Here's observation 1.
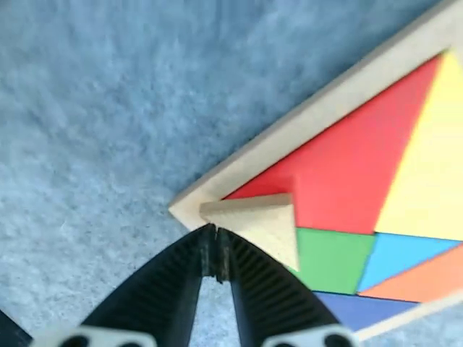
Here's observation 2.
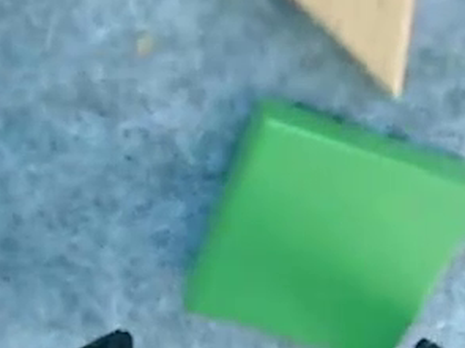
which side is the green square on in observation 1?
Right.
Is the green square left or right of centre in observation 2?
Right.
